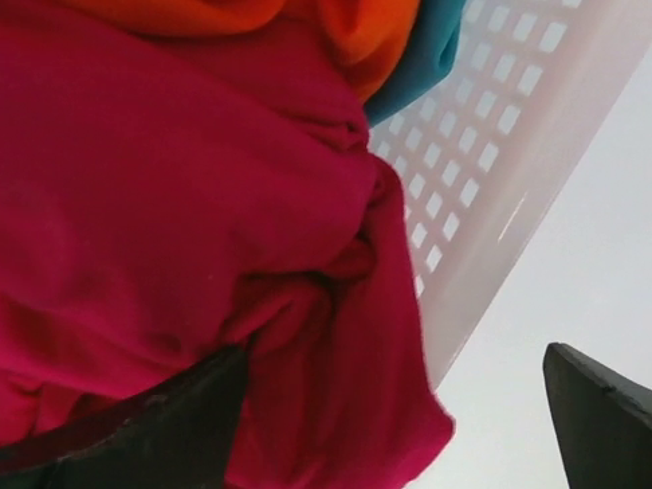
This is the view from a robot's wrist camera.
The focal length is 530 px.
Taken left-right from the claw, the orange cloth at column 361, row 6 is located 6 mm to the left.
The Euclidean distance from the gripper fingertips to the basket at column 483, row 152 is 60 mm.
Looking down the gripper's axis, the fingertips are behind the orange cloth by 39 mm.
